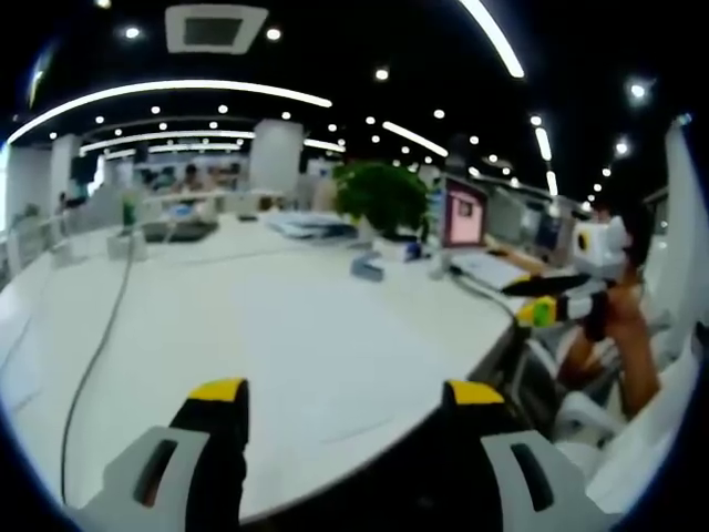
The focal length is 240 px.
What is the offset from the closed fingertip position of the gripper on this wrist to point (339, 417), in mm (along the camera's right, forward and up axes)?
(-7, 50, -68)

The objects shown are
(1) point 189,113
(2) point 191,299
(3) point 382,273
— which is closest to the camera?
(2) point 191,299

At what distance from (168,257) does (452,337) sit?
0.60 meters

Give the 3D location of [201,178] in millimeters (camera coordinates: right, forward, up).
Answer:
(-2353, 2970, 1511)

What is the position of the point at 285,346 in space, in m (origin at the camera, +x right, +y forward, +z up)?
(-0.074, 0.252, -0.080)

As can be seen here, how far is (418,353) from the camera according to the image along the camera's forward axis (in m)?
0.27

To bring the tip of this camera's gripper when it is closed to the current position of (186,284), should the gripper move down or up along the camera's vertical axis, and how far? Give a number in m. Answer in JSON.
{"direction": "up", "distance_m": 0.035}

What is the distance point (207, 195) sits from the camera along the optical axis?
2663mm

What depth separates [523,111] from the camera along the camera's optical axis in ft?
7.45

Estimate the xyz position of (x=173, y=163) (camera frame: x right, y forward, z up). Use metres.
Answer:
(-4.037, 3.828, 2.541)

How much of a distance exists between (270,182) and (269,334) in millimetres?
5473

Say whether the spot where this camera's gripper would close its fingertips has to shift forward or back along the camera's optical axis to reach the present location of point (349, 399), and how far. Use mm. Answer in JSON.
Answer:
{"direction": "forward", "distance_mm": 71}

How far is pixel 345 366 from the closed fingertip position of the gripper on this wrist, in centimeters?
12.1

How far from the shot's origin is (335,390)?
204 mm

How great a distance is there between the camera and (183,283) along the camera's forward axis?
1.125 ft

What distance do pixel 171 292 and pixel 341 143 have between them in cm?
592.8

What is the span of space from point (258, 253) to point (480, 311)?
1.659 ft

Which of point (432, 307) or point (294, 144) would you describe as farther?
point (294, 144)

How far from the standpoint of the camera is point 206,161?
4268 millimetres

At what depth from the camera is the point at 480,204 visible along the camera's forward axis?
30.13 inches

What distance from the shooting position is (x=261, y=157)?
15.572 ft

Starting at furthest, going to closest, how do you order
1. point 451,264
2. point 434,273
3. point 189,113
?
point 189,113 → point 451,264 → point 434,273

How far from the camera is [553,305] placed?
18.3cm

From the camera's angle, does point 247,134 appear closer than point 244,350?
No

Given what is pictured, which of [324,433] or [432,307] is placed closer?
[324,433]

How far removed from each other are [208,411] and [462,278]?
0.60 m

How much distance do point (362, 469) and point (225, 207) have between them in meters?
3.22
